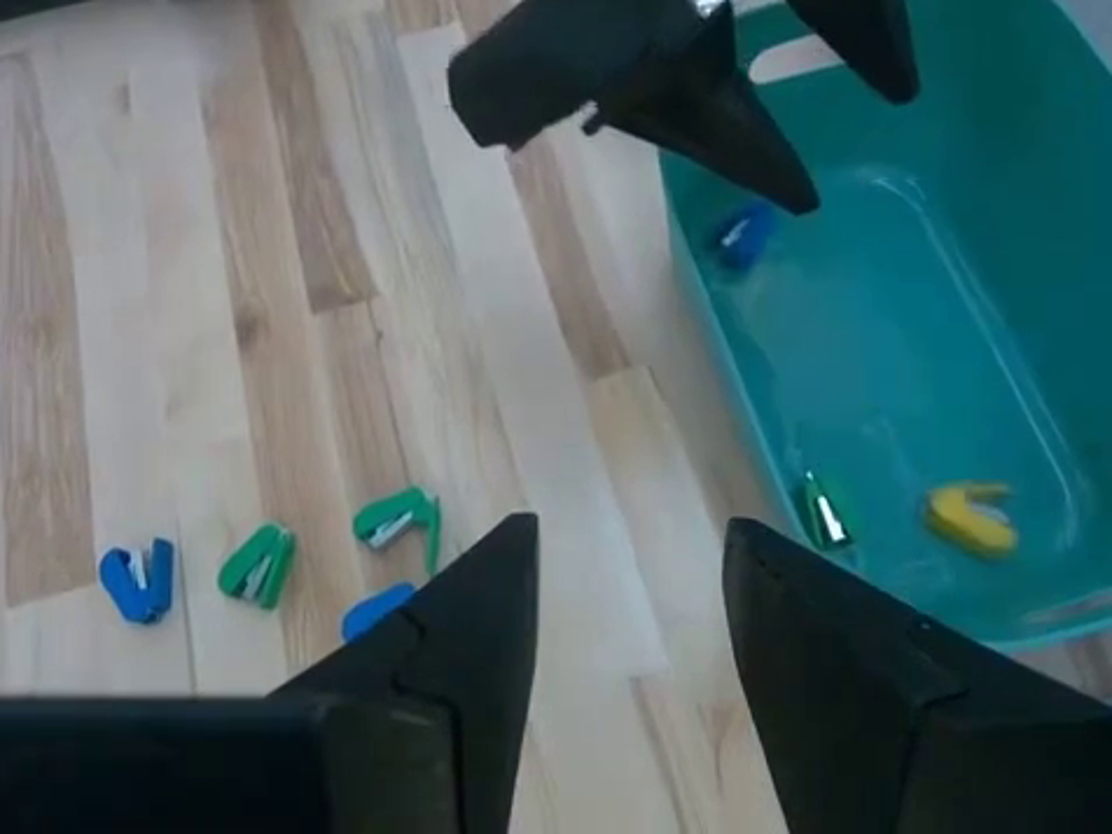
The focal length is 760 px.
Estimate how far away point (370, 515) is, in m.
0.369
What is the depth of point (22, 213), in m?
0.458
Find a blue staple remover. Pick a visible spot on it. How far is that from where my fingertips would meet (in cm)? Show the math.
Where the fingertips would meet: pixel (636, 545), depth ≈ 10.9 cm
Blue staple remover: pixel (136, 575), depth ≈ 36.6 cm
Ahead = object depth - fingertip depth = 36.6 - 10.9 = 25.7 cm
Right of the fingertips ≈ -21.8 cm
Down from the fingertips ≈ 5.9 cm
Distance = √(ahead² + right² + down²) = √(25.7² + (-21.8)² + 5.9²) = 34.2 cm
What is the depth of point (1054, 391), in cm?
37.6
